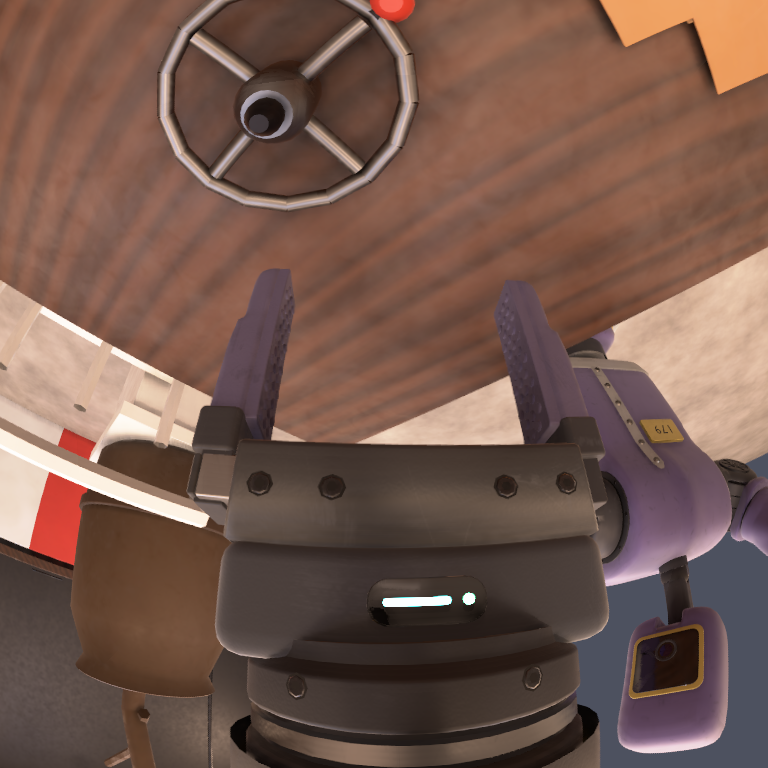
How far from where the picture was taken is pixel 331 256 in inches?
12.36

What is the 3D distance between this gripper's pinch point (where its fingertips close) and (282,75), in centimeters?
14.0

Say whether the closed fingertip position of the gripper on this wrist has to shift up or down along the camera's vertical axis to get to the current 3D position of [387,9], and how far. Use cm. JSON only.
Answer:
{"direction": "up", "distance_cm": 15.6}

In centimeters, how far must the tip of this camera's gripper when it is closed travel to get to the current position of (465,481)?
7.6

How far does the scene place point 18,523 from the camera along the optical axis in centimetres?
162.8

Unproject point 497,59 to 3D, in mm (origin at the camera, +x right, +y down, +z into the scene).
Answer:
(71, -202, 180)

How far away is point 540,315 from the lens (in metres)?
0.112

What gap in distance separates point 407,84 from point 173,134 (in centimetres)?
14.5

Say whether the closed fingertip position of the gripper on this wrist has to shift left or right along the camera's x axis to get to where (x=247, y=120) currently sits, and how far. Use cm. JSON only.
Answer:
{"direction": "left", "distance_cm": 7.0}

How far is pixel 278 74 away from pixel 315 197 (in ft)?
0.299

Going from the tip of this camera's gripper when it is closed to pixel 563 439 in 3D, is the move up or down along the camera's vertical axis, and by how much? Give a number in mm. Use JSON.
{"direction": "down", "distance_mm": 44}

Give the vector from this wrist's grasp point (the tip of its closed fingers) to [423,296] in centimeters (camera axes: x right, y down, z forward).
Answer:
(3.1, -4.9, 22.6)

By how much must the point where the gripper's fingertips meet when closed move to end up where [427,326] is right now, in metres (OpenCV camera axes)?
(0.038, -0.026, 0.259)

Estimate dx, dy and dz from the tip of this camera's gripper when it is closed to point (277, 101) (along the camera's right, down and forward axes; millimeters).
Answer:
(-58, -110, 29)

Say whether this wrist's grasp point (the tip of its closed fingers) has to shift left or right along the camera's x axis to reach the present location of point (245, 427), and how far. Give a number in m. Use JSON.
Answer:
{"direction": "left", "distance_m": 0.036}

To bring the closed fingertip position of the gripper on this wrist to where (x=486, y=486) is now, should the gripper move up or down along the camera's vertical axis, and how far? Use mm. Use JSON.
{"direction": "down", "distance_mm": 49}

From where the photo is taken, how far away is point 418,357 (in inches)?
16.76

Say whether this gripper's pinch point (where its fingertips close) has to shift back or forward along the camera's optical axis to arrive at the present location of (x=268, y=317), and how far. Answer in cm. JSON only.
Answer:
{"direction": "back", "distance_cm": 2.2}

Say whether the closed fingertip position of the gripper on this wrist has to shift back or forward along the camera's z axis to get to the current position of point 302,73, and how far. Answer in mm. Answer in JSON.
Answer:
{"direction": "forward", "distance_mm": 39}

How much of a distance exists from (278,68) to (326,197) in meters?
0.093
